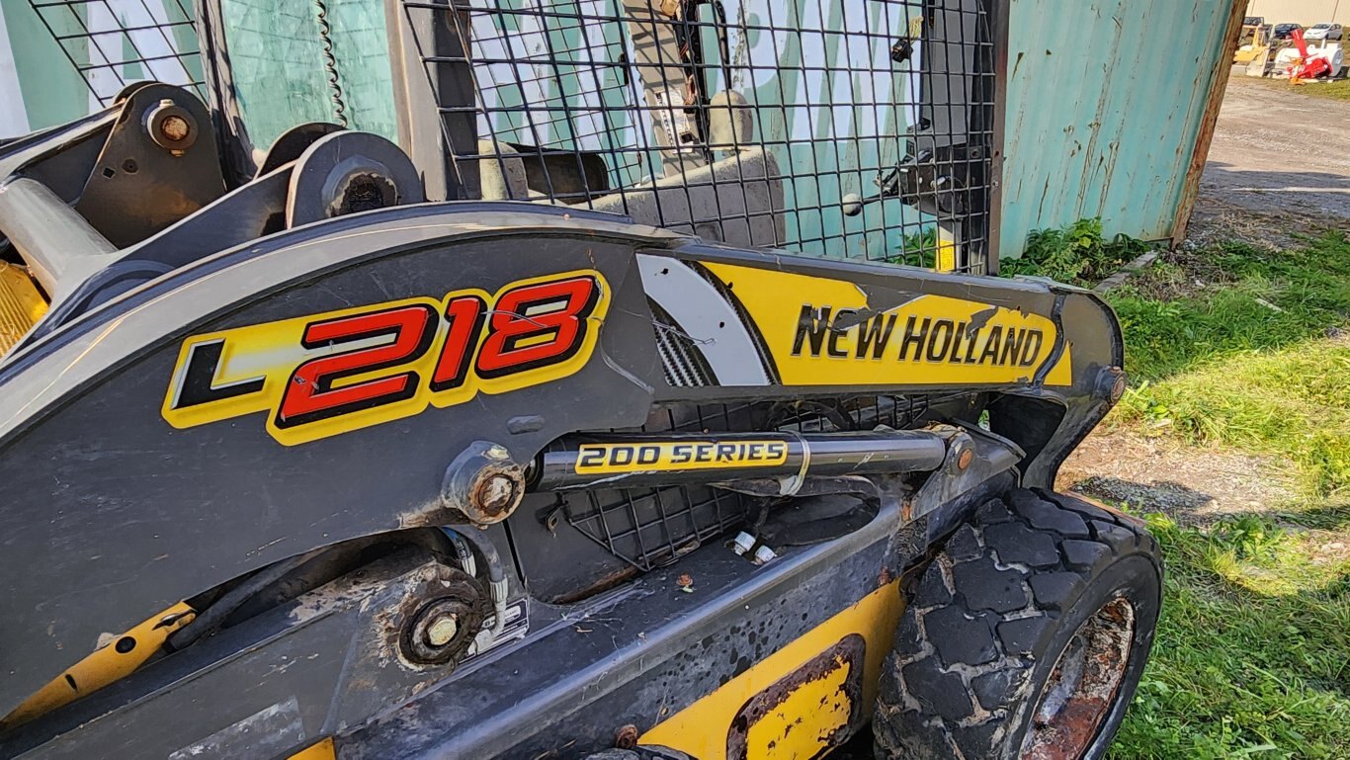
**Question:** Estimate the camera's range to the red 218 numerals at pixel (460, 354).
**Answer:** around 1.74 m

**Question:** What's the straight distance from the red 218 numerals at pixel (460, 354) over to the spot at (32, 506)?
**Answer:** around 0.58 m

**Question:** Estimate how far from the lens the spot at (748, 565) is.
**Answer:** around 2.43 m

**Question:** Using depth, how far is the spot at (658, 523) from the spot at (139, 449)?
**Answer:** around 1.16 m

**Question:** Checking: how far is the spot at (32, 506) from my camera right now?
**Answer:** around 1.46 m

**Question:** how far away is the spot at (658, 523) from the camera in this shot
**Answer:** around 2.45 m

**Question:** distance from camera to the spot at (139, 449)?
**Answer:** around 1.51 m

